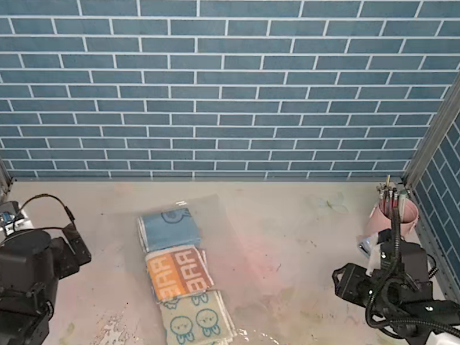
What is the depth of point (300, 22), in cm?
91.6
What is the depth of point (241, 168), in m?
1.248
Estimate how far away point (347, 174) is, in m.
1.274
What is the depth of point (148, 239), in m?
1.083
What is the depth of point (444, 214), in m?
1.127
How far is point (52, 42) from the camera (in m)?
0.941
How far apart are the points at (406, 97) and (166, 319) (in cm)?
80.4
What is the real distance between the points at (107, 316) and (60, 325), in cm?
10.7
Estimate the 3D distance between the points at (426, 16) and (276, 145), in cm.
44.7
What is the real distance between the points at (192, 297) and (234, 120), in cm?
47.2
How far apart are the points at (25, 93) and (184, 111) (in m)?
0.392
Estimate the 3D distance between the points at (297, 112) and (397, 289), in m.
0.585
